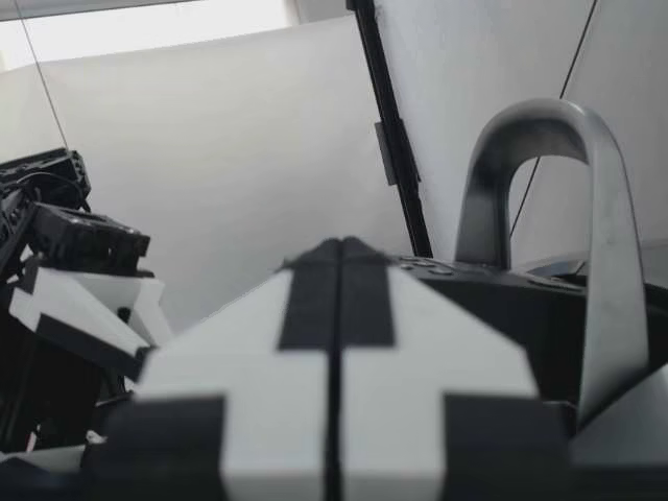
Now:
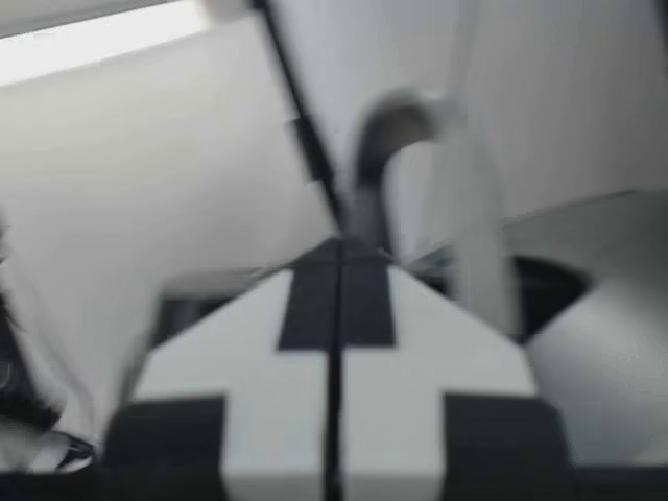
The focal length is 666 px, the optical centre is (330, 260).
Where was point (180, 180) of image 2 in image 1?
[262, 168]
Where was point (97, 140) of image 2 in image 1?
[188, 120]
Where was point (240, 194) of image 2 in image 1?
[318, 190]
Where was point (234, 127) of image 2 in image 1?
[321, 123]
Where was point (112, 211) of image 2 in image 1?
[193, 190]
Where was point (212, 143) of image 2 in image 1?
[298, 136]
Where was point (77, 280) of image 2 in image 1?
[151, 253]
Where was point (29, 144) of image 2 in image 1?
[124, 116]
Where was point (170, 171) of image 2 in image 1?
[254, 159]
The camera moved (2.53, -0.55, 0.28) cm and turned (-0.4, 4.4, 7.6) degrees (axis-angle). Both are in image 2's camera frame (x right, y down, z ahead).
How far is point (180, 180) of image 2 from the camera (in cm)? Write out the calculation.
In image 1: (262, 168)
Lens distortion: small
Without the rotation = (262, 168) rotated by (0.4, -4.4, -7.6) degrees = (198, 176)
Parallax in x = 198 - 180 = 18 px
Pixels from centre = 198 - 330 = -132 px
Depth = (focal length * move right - pixels from centre * move ahead) / parallax = (666 * 2.53 - (-132) * 0.28) / 18 = (1684.98 - (-36.96)) / 18 = 1721.94 / 18 = 95.7 cm
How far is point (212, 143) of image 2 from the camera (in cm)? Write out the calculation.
In image 1: (298, 136)
Lens distortion: small
Without the rotation = (298, 136) rotated by (0.4, -4.4, -7.6) degrees = (230, 139)
Parallax in x = 230 - 212 = 18 px
Pixels from centre = 230 - 330 = -100 px
Depth = (focal length * move right - pixels from centre * move ahead) / parallax = (666 * 2.53 - (-100) * 0.28) / 18 = (1684.98 - (-28)) / 18 = 1712.98 / 18 = 95.2 cm
